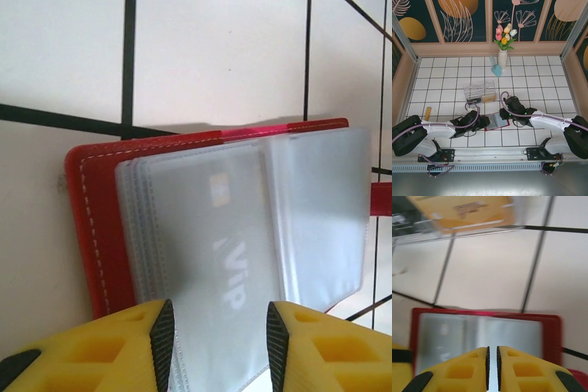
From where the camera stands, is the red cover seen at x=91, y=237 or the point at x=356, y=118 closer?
The red cover seen at x=91, y=237
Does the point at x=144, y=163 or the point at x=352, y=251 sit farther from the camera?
The point at x=352, y=251
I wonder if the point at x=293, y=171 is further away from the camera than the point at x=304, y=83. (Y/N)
N
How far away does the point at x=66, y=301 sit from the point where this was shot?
Approximately 92 mm
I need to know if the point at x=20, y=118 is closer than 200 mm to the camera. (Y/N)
Y
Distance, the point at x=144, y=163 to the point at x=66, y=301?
Approximately 45 mm
